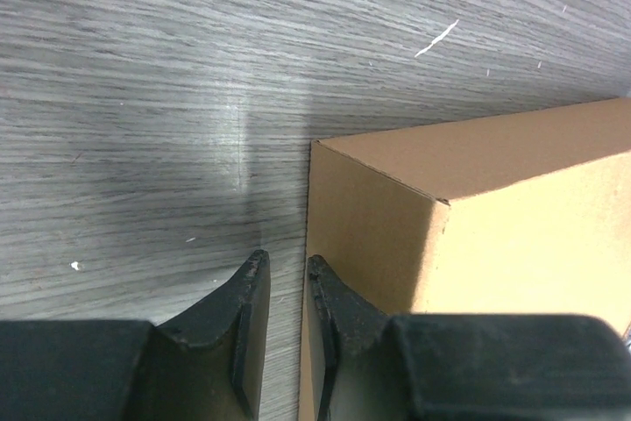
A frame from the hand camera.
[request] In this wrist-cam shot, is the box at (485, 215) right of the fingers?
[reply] yes
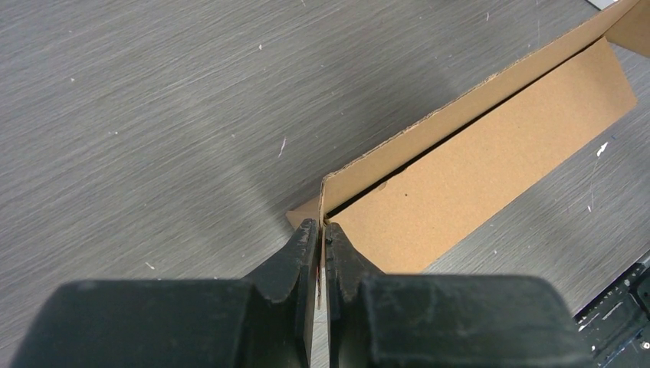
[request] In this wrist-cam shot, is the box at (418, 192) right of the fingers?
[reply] yes
